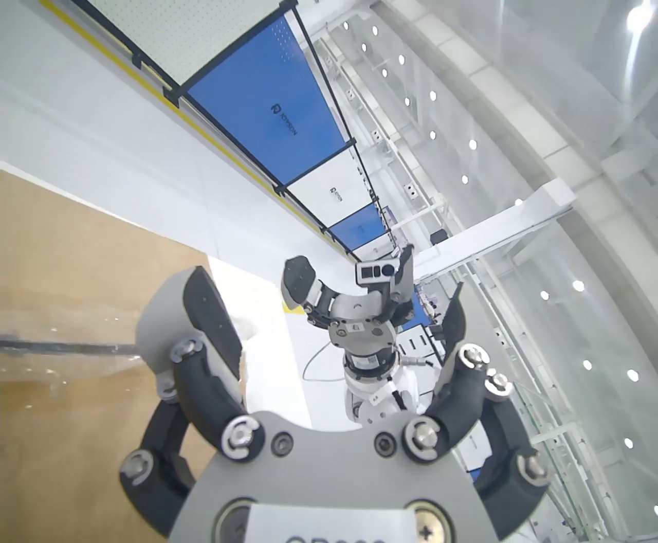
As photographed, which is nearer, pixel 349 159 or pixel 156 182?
pixel 156 182

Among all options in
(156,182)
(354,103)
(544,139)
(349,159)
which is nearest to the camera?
(156,182)

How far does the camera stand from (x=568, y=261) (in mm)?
4123

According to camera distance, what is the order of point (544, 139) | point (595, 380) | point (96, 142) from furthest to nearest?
point (595, 380)
point (544, 139)
point (96, 142)

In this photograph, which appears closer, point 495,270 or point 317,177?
point 317,177

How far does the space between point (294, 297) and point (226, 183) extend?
212.8 centimetres

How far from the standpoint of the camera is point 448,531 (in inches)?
1.82

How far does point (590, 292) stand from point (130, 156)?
20.130 ft

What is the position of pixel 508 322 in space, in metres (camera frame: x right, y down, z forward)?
(3.801, 1.123, 5.270)

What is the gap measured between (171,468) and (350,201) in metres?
3.79

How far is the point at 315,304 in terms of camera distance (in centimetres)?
26.7

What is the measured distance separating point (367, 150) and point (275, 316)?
20.495 feet

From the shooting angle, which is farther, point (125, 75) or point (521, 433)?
point (125, 75)

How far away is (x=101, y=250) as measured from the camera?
0.599 ft

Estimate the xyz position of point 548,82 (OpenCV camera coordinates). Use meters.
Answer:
(3.298, -2.934, 3.432)

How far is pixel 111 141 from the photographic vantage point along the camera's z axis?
3.823 feet

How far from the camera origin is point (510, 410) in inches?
2.88

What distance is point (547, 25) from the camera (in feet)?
9.82

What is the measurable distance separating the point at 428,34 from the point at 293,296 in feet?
21.96

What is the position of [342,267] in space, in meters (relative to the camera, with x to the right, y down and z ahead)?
(0.138, -0.082, 4.490)

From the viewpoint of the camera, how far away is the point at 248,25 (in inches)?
61.94

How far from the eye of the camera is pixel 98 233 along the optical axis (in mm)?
185

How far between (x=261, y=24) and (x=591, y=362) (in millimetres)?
6947
